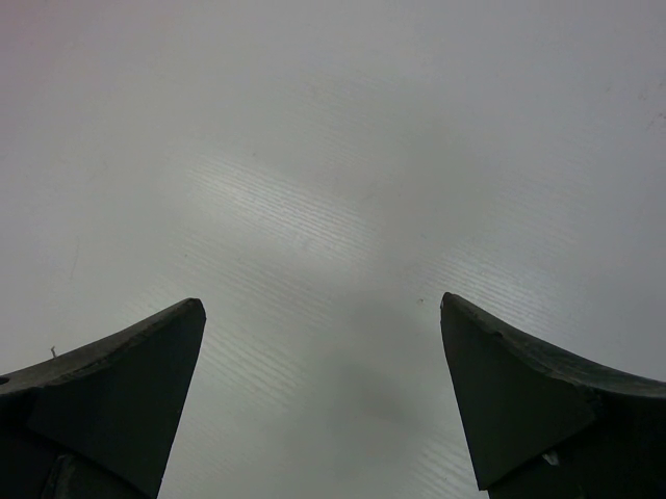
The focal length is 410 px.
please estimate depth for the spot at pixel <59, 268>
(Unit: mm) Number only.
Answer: 339
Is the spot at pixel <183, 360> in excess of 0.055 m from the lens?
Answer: Yes.
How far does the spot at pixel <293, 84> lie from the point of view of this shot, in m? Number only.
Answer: 0.320
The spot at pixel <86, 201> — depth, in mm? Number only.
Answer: 343
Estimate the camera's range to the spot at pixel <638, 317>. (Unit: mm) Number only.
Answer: 252
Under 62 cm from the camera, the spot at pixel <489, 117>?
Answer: Yes.
